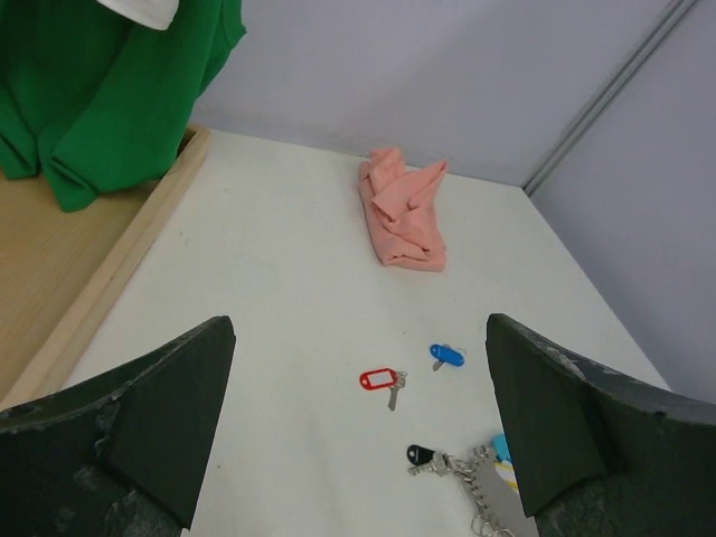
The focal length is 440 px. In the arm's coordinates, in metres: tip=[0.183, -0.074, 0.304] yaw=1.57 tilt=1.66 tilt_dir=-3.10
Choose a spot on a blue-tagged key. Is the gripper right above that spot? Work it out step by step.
Blue-tagged key: pixel (445, 355)
Where the gripper would land: below the image
Offset right in the image ≈ 0.247 m
Offset up in the image ≈ 0.231 m
Image right, in the arm's axes = (cos(yaw), sin(yaw)) = (cos(1.57), sin(1.57)) = (0.001, 1.000)
Image up, in the arm's axes = (-sin(yaw), cos(yaw)) = (-1.000, 0.001)
Move = offset right × image right + offset up × image up = 0.247 × (0.001, 1.000) + 0.231 × (-1.000, 0.001) = (-0.231, 0.247) m
Target = tip + move = (0.183, -0.074) + (-0.231, 0.247) = (-0.048, 0.173) m
Length of the move = √((-0.231)² + 0.247²) = 0.338 m
Lined up (within 0.02 m)? 0.338 ≥ 0.02, so no
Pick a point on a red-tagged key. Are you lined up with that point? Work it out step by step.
Red-tagged key: pixel (376, 379)
Where the gripper would land: below the image
Offset right in the image ≈ 0.147 m
Offset up in the image ≈ 0.173 m
Image right, in the arm's axes = (cos(yaw), sin(yaw)) = (cos(1.57), sin(1.57)) = (0.001, 1.000)
Image up, in the arm's axes = (-sin(yaw), cos(yaw)) = (-1.000, 0.001)
Move = offset right × image right + offset up × image up = 0.147 × (0.001, 1.000) + 0.173 × (-1.000, 0.001) = (-0.173, 0.147) m
Target = tip + move = (0.183, -0.074) + (-0.173, 0.147) = (0.010, 0.073) m
Length of the move = √((-0.173)² + 0.147²) = 0.227 m
Lined up (within 0.02 m)? 0.227 ≥ 0.02, so no
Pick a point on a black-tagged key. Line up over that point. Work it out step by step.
Black-tagged key: pixel (418, 455)
Where the gripper would land: below the image
Offset right in the image ≈ 0.196 m
Offset up in the image ≈ 0.094 m
Image right, in the arm's axes = (cos(yaw), sin(yaw)) = (cos(1.57), sin(1.57)) = (0.001, 1.000)
Image up, in the arm's axes = (-sin(yaw), cos(yaw)) = (-1.000, 0.001)
Move = offset right × image right + offset up × image up = 0.196 × (0.001, 1.000) + 0.094 × (-1.000, 0.001) = (-0.094, 0.196) m
Target = tip + move = (0.183, -0.074) + (-0.094, 0.196) = (0.089, 0.122) m
Length of the move = √((-0.094)² + 0.196²) = 0.217 m
Lined up before moving (within 0.02 m)? 0.217 ≥ 0.02, so no
